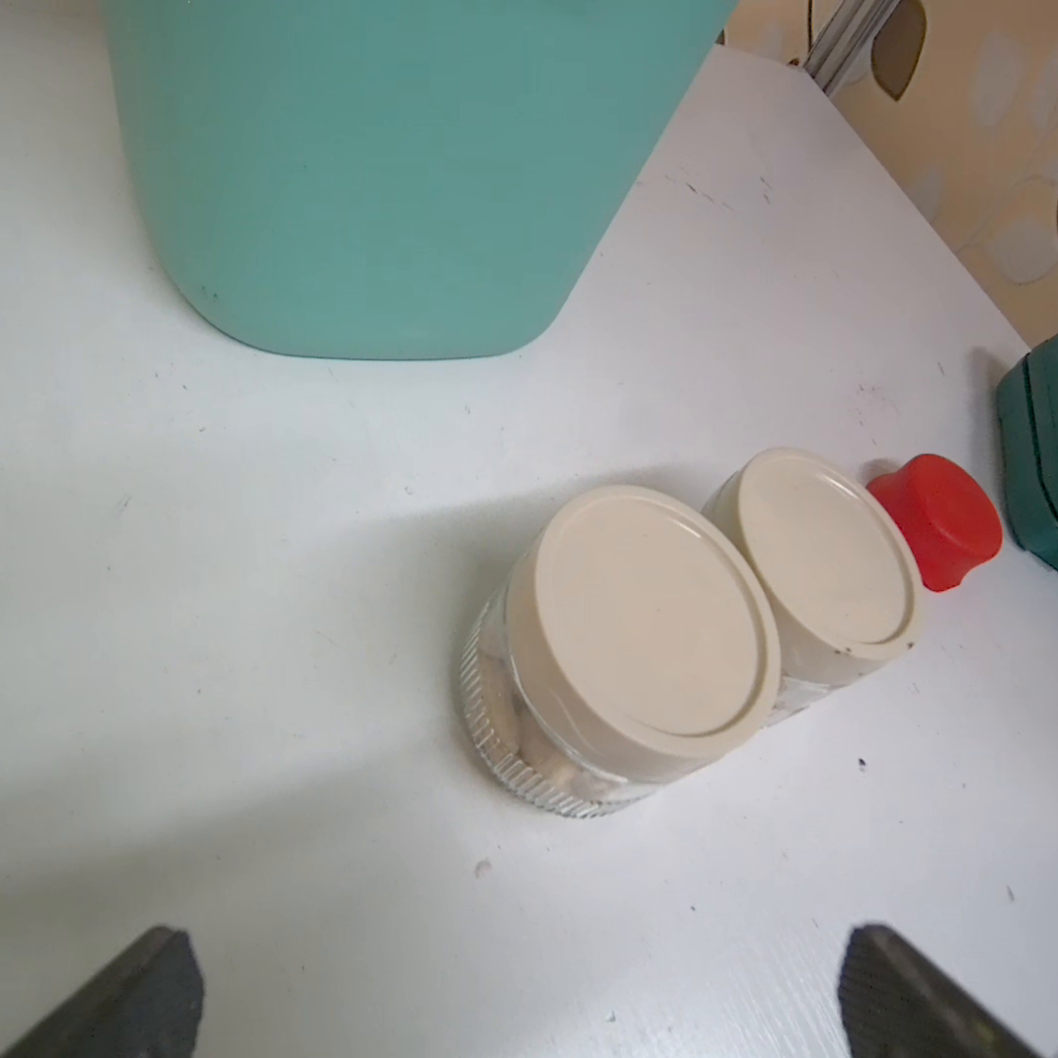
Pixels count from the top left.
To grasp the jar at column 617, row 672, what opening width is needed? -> That'd be about 70 mm.
